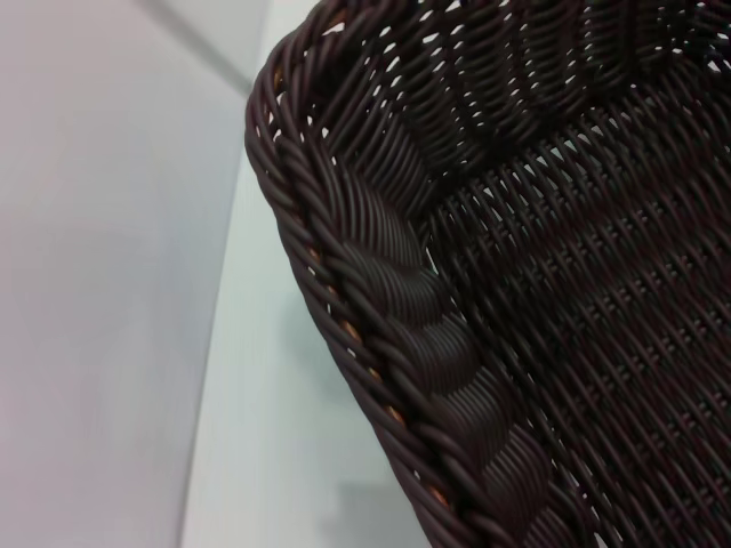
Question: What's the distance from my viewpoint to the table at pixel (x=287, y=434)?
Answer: ~35.9 cm.

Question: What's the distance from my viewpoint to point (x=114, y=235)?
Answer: ~28.9 cm.

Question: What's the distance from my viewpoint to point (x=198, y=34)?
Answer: ~32.0 cm.

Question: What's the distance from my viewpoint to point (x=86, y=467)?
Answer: ~29.3 cm.

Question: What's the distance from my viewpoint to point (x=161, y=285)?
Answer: ~32.4 cm.

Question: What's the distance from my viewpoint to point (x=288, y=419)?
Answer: ~35.9 cm.

